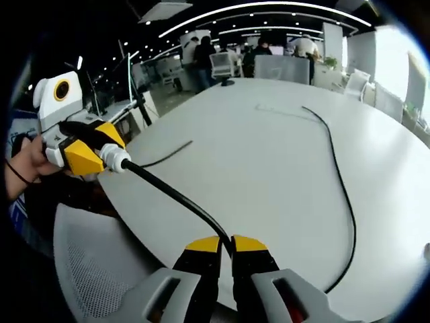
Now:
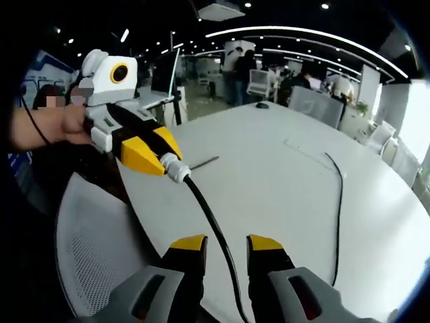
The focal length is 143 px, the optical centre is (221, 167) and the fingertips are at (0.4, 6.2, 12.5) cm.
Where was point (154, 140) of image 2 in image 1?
[94, 137]
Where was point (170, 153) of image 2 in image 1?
[108, 143]
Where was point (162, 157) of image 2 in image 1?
[100, 151]
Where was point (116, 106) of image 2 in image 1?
[66, 122]
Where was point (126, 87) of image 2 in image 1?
[72, 100]
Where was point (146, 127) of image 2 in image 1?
[89, 129]
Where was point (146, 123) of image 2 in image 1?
[91, 125]
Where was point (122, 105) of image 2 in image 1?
[72, 119]
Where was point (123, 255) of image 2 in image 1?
[125, 269]
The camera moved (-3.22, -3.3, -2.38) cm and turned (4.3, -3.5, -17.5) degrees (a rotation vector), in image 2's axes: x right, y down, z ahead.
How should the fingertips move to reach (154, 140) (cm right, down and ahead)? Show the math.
In image 1: (94, 137)
Lens distortion: too large to triangulate
Depth: about 14.4 cm
Right of the camera: about -7.5 cm
Down from the camera: about -3.0 cm
From the fingertips = (right, down, depth) - fingertips = (-7.5, -3.0, 14.4) - (0.4, 6.2, 12.5) = (-7.9, -9.2, 1.9) cm
Would the fingertips close on that exact spot? no
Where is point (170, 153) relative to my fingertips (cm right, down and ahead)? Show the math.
In image 1: (108, 143)
Lens distortion: too large to triangulate
Depth: about 13.8 cm
Right of the camera: about -5.2 cm
Down from the camera: about -1.4 cm
From the fingertips = (right, down, depth) - fingertips = (-5.2, -1.4, 13.8) - (0.4, 6.2, 12.5) = (-5.6, -7.6, 1.3) cm
Would the fingertips close on that exact spot? no
